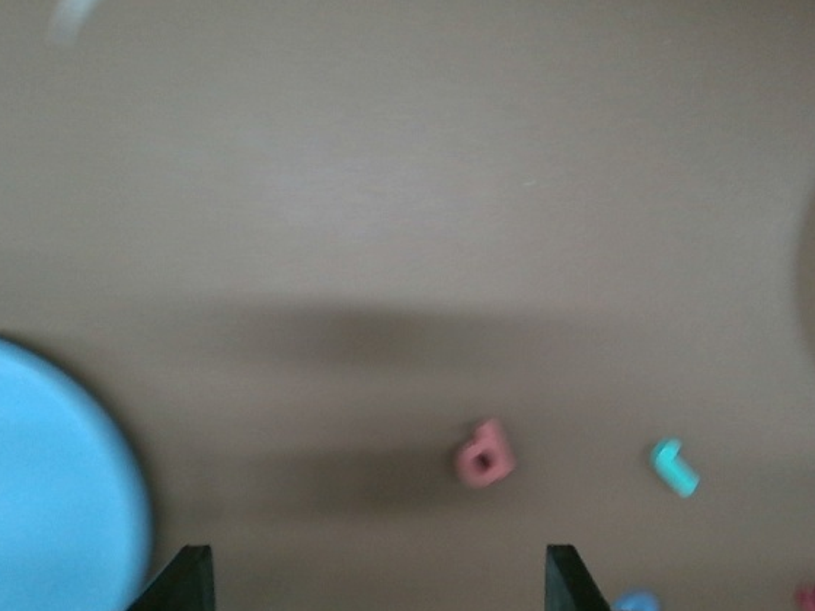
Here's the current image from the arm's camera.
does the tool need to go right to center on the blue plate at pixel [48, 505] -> No
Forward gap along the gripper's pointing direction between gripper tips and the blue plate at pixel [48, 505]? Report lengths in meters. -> 0.122
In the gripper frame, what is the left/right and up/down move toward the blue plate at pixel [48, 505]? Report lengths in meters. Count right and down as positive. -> (-0.180, 0.032)
